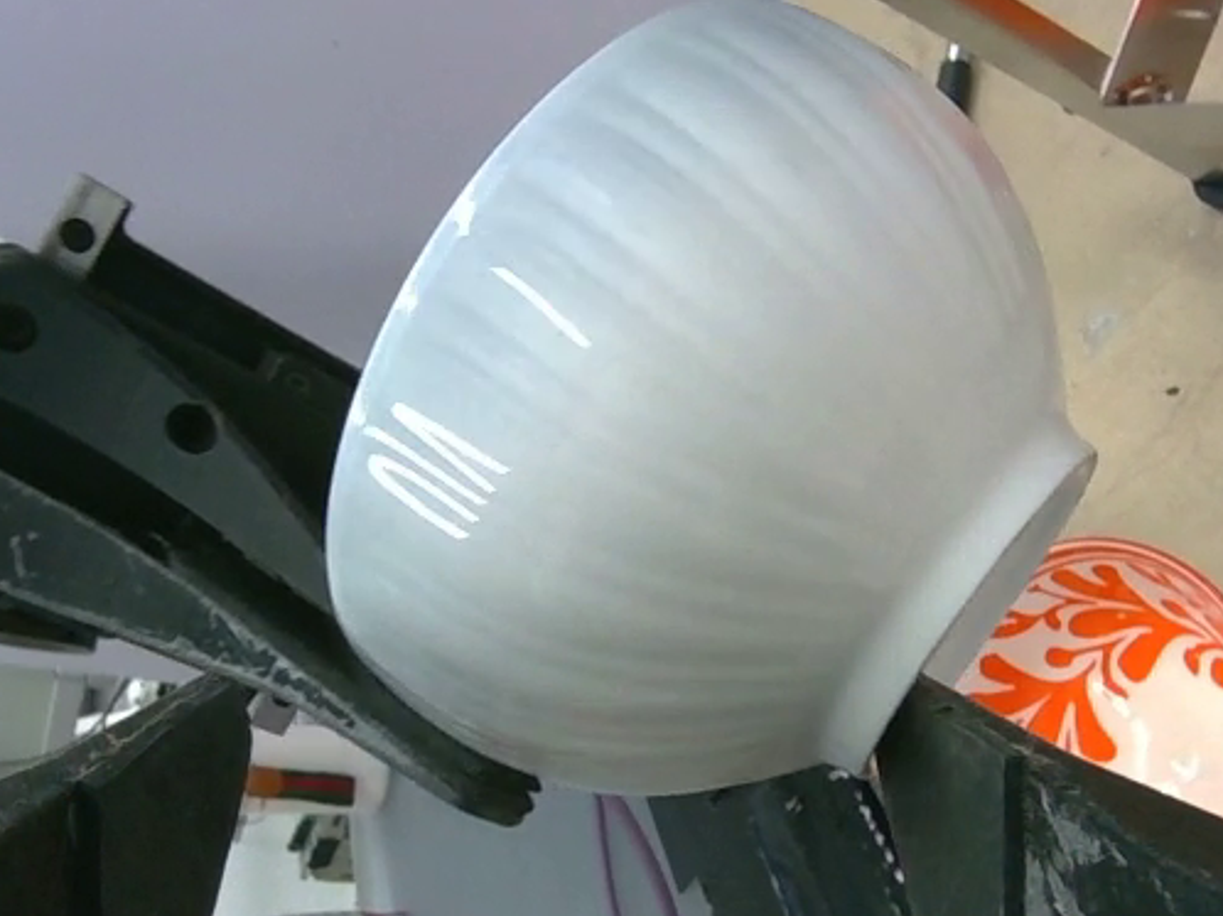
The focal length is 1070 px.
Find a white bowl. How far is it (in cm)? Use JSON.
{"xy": [715, 460], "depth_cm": 11.2}
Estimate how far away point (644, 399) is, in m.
0.111
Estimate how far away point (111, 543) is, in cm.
18.0
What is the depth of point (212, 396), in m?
0.194
